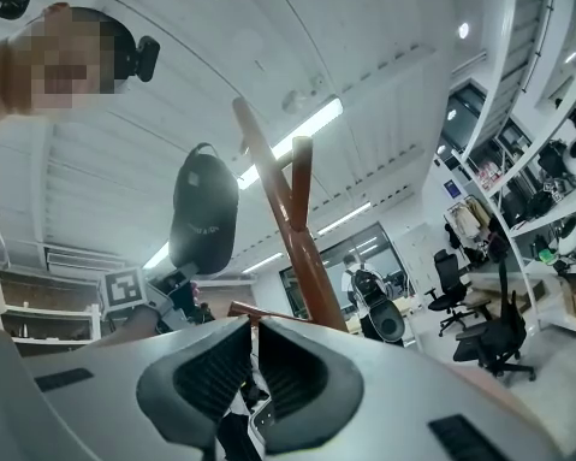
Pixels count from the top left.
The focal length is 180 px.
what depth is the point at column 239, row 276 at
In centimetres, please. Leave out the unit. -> 502.6
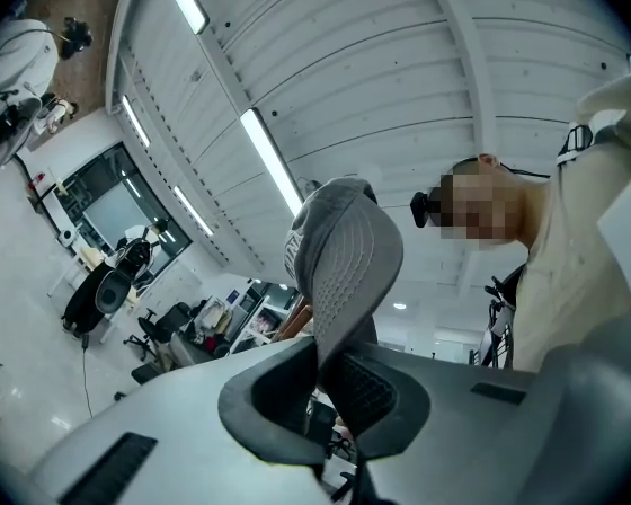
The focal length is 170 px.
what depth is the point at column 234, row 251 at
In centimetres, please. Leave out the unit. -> 419.1
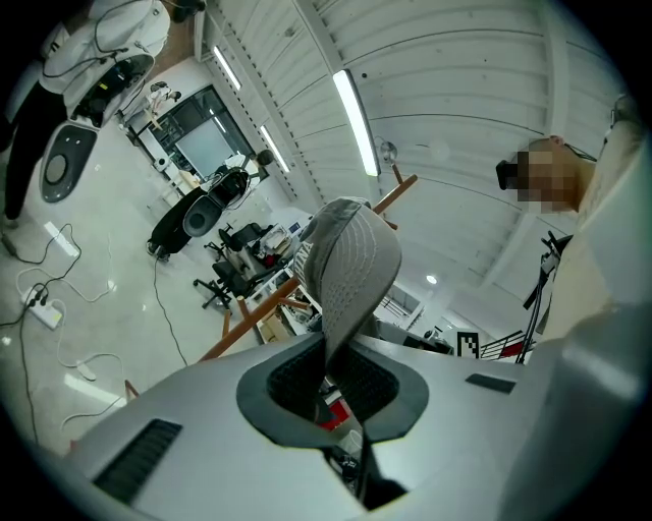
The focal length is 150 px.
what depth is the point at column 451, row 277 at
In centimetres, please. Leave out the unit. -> 223.7
